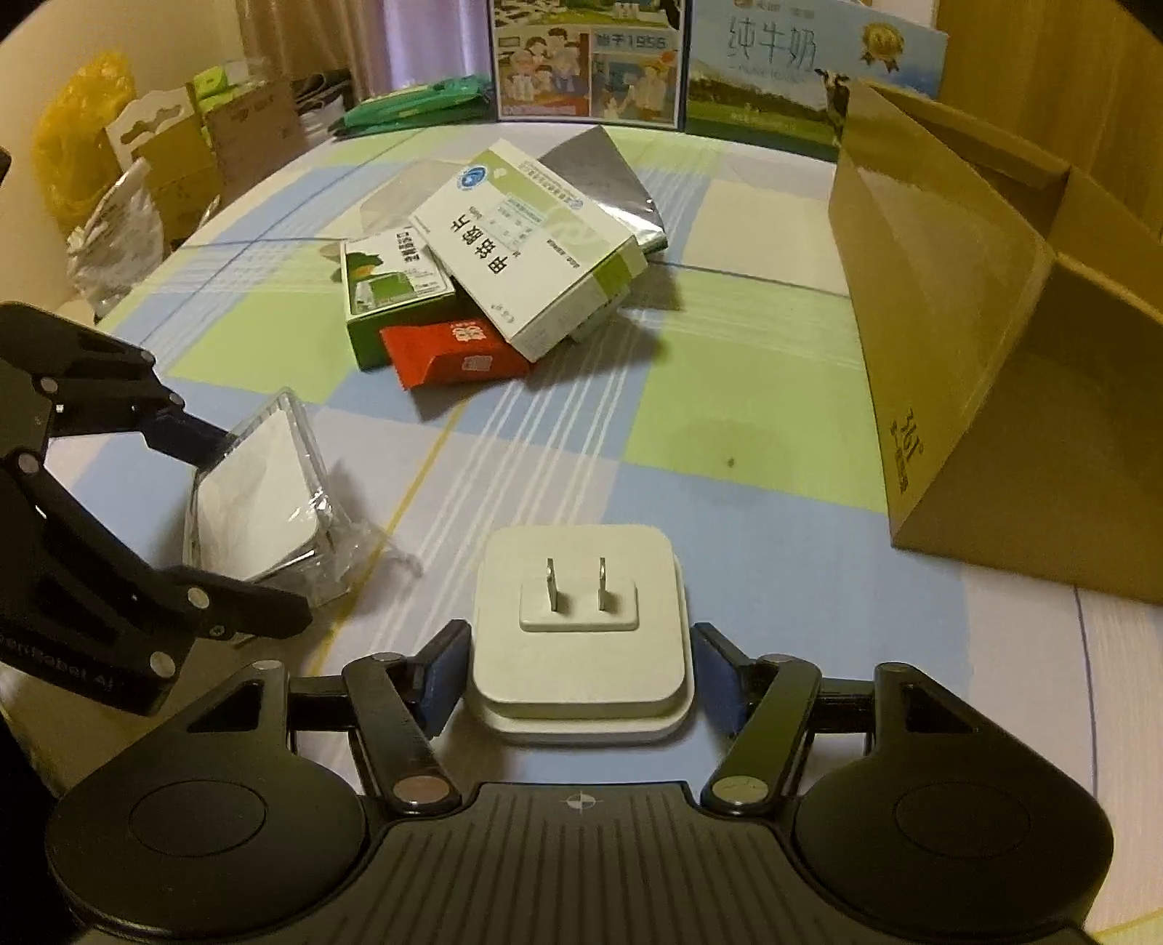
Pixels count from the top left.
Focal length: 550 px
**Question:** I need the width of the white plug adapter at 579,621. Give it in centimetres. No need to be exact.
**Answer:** roughly 5 centimetres

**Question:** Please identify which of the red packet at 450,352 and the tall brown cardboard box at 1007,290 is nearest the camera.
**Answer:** the tall brown cardboard box

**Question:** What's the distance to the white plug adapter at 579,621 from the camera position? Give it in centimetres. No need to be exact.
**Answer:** roughly 13 centimetres

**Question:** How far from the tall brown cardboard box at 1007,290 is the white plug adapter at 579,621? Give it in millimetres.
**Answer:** roughly 153 millimetres

